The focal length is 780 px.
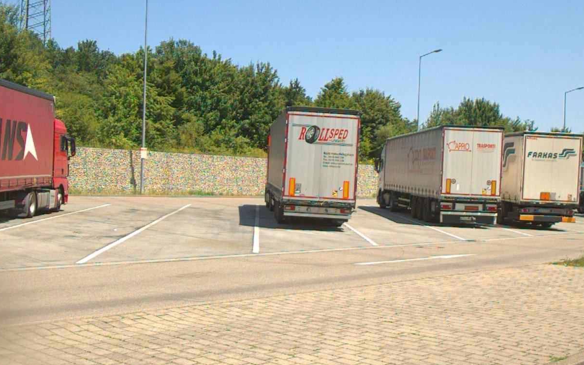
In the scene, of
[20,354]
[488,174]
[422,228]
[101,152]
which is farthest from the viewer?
[101,152]

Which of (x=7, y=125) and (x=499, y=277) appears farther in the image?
(x=7, y=125)

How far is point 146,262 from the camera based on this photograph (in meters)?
15.9

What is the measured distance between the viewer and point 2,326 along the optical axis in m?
8.11

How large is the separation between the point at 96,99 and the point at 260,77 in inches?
591

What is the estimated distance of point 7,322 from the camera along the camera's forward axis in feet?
27.2

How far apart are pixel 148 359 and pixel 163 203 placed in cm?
3359

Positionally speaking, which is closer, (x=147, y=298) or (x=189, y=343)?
(x=189, y=343)

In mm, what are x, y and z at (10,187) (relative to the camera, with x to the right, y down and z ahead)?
(-8447, 133, 23226)

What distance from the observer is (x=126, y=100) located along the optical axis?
51107 millimetres

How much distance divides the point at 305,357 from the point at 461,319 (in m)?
2.79

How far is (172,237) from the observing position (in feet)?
71.0

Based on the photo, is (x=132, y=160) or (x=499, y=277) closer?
(x=499, y=277)

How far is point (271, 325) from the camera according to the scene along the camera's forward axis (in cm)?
799

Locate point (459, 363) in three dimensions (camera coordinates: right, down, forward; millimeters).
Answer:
(1420, 1467, 6643)

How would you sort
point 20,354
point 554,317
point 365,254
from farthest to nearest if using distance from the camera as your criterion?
point 365,254
point 554,317
point 20,354

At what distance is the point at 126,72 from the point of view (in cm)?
5171

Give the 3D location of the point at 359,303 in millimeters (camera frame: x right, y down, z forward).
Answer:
(821, 1413, 9539)

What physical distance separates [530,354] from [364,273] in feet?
22.0

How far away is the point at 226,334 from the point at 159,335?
64 cm

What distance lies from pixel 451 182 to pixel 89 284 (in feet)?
74.5

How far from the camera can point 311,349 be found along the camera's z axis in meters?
6.94

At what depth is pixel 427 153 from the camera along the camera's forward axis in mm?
34953
